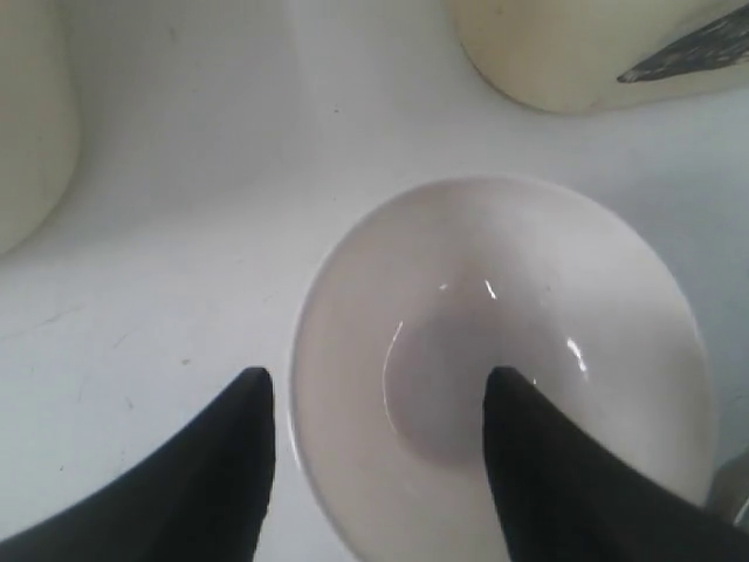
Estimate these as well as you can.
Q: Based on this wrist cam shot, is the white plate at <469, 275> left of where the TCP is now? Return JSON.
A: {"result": false}
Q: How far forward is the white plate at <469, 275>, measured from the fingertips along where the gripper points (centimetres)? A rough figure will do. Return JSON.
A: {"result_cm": 9}
